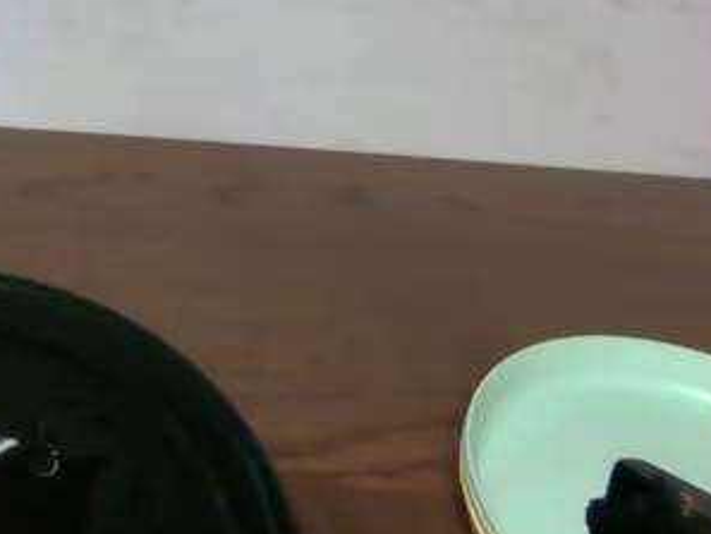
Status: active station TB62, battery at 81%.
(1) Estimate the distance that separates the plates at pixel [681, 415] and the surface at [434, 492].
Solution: 12.3 cm
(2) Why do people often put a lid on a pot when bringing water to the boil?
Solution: A lid traps heat, so the water boils sooner.
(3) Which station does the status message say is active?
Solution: The active station is TB62.
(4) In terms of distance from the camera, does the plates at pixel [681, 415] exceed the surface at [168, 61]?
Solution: No
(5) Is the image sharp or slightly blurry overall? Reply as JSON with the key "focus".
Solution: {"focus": "slightly blurry"}
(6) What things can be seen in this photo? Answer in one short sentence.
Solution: There is a dark round dish, a stack of pale green plates, a brown wooden surface, a whitish background and a dark object at the lower right edge.
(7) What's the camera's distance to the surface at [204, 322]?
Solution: 41.1 cm
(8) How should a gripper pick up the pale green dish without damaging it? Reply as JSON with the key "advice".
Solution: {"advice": "Grip it gently by the rim, keep it level and avoid squeezing hard."}
